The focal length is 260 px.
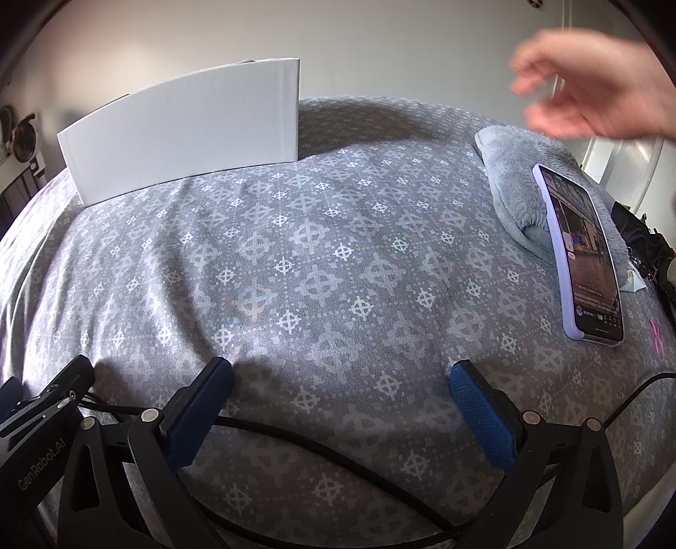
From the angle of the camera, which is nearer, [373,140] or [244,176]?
[244,176]

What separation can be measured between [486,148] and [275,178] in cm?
23.0

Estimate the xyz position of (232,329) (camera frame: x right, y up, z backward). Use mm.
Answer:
(-50, -19, -115)

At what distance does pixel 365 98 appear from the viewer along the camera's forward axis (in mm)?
433

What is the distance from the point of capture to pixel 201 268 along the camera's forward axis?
0.14 meters

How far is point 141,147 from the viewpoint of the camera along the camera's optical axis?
0.17 metres

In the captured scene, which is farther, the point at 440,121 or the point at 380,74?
the point at 380,74

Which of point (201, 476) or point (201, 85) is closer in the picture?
point (201, 476)

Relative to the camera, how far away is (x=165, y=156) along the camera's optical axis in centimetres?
18.6

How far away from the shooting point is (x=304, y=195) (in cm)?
18.8

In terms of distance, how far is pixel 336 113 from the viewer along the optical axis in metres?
0.34

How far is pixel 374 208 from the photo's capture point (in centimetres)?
17.6

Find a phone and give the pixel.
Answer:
(585, 258)

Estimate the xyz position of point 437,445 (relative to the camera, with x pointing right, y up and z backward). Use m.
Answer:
(0.038, -0.061, -0.083)

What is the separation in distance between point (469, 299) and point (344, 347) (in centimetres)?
7.1

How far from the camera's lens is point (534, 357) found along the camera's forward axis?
0.10 metres

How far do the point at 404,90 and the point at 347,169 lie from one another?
111.2cm

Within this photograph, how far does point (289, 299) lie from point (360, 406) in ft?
0.20

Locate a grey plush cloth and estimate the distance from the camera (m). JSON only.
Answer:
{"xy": [520, 178], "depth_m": 0.165}
